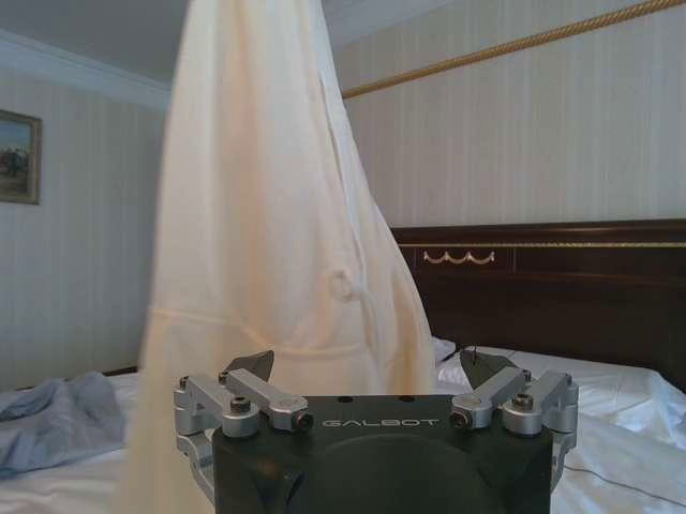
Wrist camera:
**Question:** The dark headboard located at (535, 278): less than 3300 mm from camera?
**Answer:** yep

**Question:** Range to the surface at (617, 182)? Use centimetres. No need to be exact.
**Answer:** Looks like 159 cm.

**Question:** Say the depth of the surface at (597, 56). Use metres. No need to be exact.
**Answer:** Depth: 1.63 m.

